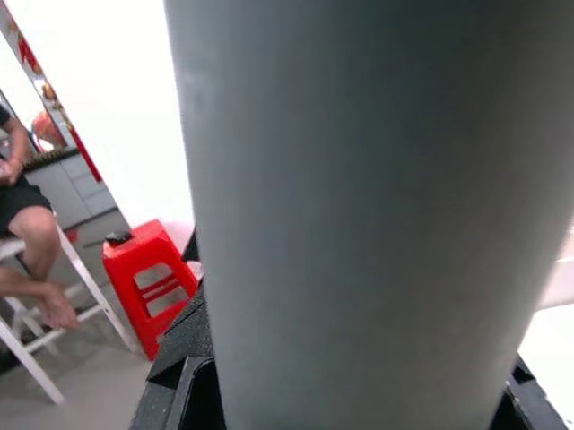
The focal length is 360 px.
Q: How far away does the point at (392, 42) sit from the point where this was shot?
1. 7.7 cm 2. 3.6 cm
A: 2
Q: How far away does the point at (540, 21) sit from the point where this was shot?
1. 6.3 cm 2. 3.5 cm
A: 2
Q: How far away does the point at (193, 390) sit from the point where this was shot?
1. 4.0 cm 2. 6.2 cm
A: 2
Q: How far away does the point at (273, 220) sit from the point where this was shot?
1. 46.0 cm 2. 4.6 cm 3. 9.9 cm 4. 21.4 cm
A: 2
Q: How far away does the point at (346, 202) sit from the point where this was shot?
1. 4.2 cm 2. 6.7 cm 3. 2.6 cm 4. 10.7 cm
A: 1
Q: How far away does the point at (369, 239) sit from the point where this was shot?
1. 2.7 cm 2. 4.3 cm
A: 2
